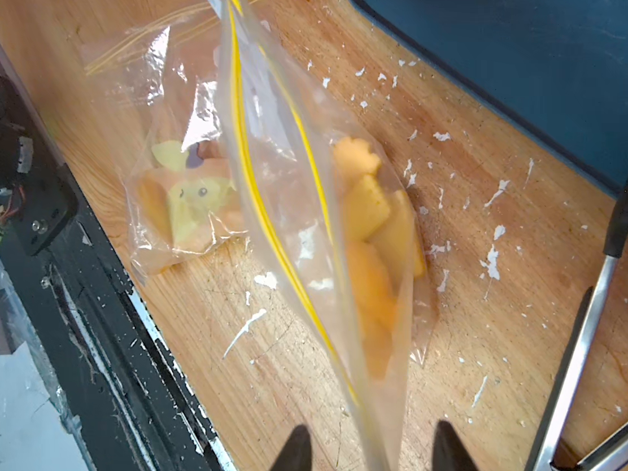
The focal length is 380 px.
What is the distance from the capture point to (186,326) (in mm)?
338

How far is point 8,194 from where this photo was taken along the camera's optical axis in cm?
44.8

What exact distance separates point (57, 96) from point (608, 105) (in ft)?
1.634

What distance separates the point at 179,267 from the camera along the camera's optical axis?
1.142 feet

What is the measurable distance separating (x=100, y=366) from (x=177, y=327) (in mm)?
92

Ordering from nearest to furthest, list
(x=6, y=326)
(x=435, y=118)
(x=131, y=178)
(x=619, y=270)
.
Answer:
(x=619, y=270), (x=435, y=118), (x=131, y=178), (x=6, y=326)

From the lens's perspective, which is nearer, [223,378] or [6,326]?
[223,378]

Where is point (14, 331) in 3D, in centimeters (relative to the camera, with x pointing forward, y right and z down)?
(43.0, -29.0, 8.8)

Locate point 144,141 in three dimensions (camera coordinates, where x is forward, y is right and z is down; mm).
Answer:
(376, -150, -81)

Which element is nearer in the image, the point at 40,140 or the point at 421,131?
the point at 421,131

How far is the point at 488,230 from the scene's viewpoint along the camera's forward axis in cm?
23.4

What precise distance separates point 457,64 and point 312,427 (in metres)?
0.261

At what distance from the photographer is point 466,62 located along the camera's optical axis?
24.5 cm

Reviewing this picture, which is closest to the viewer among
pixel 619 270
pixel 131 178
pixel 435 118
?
pixel 619 270

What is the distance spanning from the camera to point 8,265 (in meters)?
0.445

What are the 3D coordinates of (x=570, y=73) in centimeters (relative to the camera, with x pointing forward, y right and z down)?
(21.5, 16.2, -9.5)

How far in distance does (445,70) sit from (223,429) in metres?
0.300

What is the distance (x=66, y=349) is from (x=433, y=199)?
362mm

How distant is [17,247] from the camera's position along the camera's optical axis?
44.1 cm

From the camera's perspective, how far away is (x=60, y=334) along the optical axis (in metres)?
0.402

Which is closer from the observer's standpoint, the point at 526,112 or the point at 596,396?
the point at 596,396

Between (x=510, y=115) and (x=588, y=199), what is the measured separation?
0.069m

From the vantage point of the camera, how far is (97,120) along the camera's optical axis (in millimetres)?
406
